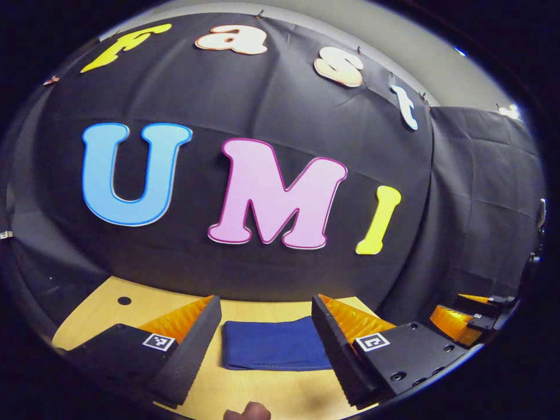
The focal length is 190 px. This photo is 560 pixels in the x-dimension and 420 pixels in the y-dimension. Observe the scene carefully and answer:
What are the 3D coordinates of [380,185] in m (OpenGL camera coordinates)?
(0.315, 0.087, -0.523)

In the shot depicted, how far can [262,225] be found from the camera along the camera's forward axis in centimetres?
45.8

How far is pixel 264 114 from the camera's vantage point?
1.248ft

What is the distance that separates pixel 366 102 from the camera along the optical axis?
0.442 meters

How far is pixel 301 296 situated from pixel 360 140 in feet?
1.945

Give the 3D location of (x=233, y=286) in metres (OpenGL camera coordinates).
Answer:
(-0.136, -0.258, -0.502)

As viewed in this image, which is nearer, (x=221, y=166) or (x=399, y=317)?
(x=221, y=166)

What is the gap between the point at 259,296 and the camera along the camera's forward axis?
0.537 metres

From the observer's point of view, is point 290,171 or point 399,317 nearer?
point 290,171

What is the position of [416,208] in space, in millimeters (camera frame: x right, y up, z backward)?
(564, 10, -618)

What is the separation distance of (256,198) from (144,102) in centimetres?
40.1

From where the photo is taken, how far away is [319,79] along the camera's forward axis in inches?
15.20

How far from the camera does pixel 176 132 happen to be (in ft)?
1.132

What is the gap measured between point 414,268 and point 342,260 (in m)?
0.417

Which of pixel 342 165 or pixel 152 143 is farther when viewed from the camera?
pixel 342 165

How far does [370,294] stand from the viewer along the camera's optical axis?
68.8cm

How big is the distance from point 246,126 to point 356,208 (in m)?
0.391

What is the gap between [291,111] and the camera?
39.4 centimetres

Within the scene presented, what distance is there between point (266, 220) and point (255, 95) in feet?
1.144

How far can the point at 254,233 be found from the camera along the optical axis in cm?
46.7

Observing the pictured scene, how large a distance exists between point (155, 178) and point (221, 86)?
0.295m
